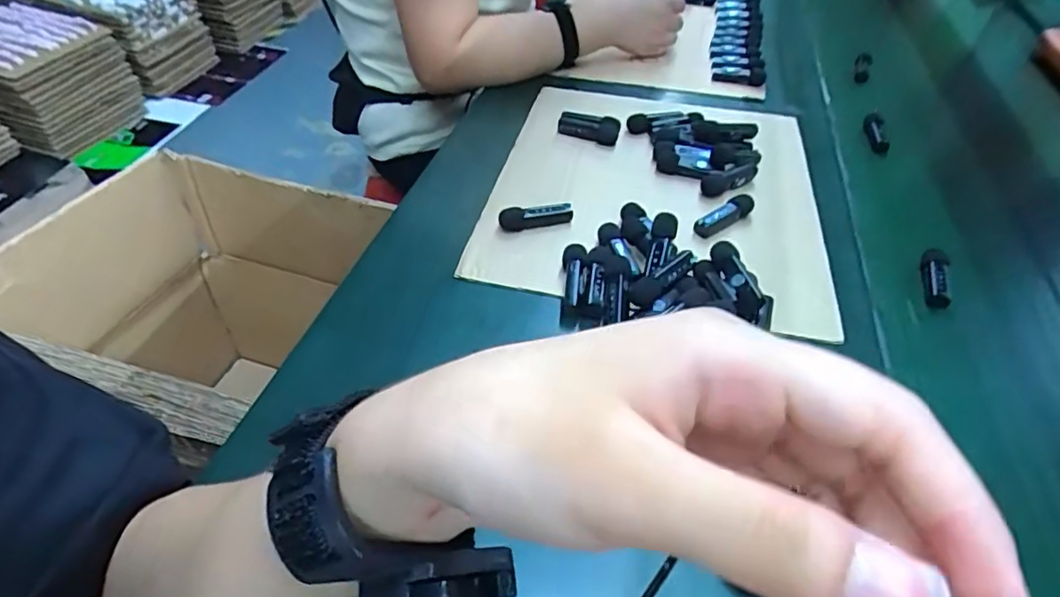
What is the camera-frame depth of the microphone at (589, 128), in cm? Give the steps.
Opposite edges: (559, 118), (619, 134)
Actual size across the view ≈ 6.5 cm
Size in the image = √((619 - 559)² + (134 - 118)²) = 62 px
Focal length ≈ 580 px
Depth = focal length · actual size / size in the image = 580 · 6.5 / 62 = 60.8 cm
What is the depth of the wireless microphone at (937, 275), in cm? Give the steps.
Opposite edges: (934, 248), (936, 309)
Actual size across the view ≈ 5.3 cm
Size in the image = √((936 - 934)² + (309 - 248)²) = 61 px
Depth = focal length · actual size / size in the image = 580 · 5.3 / 61 = 50.4 cm
